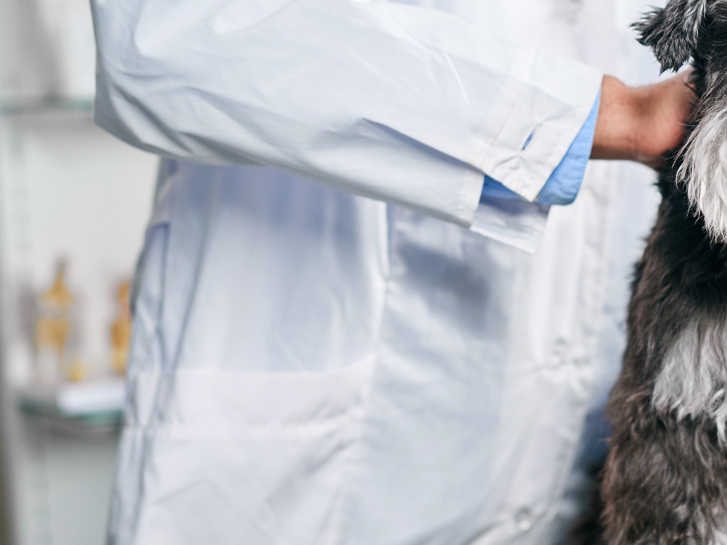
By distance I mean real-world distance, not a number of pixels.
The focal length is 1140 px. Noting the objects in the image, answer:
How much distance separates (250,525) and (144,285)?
0.90 feet

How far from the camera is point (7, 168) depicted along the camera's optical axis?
8.47 ft

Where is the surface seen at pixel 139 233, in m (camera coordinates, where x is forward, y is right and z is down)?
(2.76, -0.52, -0.09)

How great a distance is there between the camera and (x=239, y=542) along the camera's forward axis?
1.18 metres

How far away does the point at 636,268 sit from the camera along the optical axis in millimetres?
952

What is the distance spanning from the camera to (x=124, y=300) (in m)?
2.69

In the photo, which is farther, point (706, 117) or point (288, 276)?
point (288, 276)

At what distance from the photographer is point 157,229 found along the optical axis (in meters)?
1.22

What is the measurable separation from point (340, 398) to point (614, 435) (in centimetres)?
34

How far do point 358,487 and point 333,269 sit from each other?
23 centimetres

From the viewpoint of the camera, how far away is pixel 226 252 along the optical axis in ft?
3.83

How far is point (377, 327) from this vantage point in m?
1.16

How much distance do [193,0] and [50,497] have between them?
1.95 meters

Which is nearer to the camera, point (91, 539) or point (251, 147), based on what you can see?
point (251, 147)

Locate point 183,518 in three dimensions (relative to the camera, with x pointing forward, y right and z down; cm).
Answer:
(117, -18, 25)

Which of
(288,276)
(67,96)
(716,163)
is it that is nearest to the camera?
(716,163)

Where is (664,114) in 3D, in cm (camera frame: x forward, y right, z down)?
(87, 23, -12)

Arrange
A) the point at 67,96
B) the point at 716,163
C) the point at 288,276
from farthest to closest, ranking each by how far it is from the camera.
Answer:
the point at 67,96, the point at 288,276, the point at 716,163

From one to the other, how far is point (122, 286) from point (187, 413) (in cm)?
160

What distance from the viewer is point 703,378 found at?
815 millimetres

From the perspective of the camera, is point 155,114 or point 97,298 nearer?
point 155,114

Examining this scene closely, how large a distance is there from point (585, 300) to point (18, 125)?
5.68ft

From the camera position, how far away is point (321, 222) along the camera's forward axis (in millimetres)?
1166
